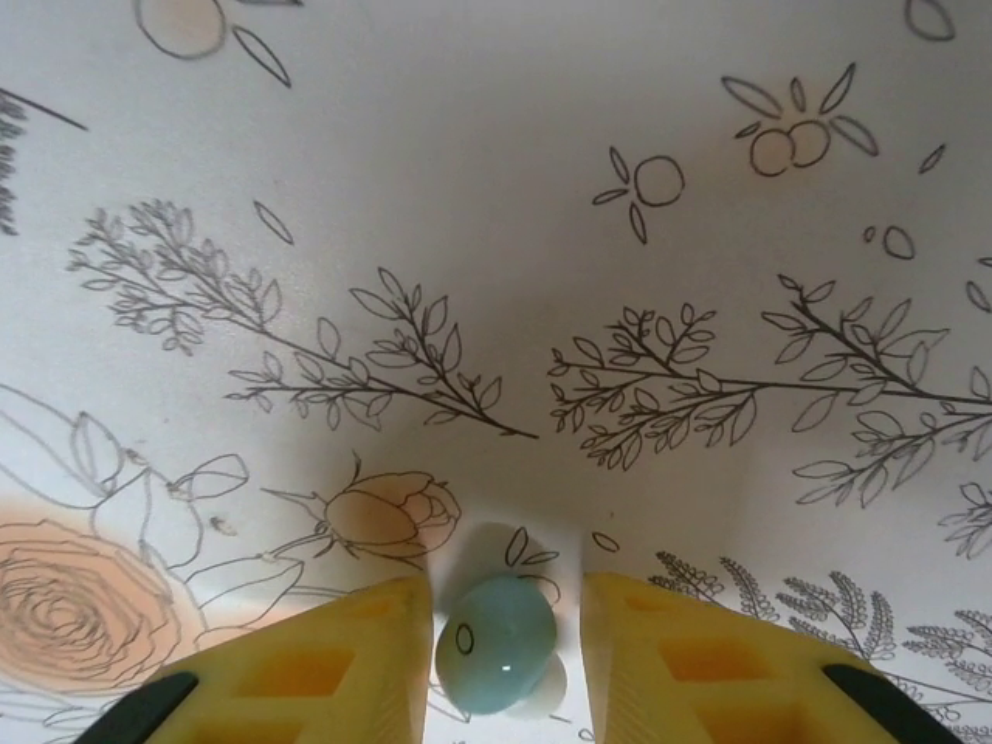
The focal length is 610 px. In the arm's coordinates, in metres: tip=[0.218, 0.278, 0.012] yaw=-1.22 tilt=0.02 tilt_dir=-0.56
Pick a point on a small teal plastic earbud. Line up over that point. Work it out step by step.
Small teal plastic earbud: at (498, 642)
Where the gripper would land: (508, 602)
Offset right in the picture ≈ -0.002 m
Offset up in the picture ≈ -0.002 m
Picture right, in the arm's axes = (cos(yaw), sin(yaw)) = (cos(-1.22), sin(-1.22)) = (0.344, -0.939)
Picture up, in the arm's axes = (-sin(yaw), cos(yaw)) = (0.939, 0.344)
Move = offset right · picture right + offset up · picture up = -0.002 · (0.344, -0.939) + (-0.002) · (0.939, 0.344) = (-0.003, 0.001) m
New position = tip + move = (0.218, 0.278) + (-0.003, 0.001) = (0.215, 0.279) m
Distance to move = √((-0.003)² + 0.001²) = 0.003 m
Lined up to begin with (within 0.02 m)? 0.003 < 0.02, so yes
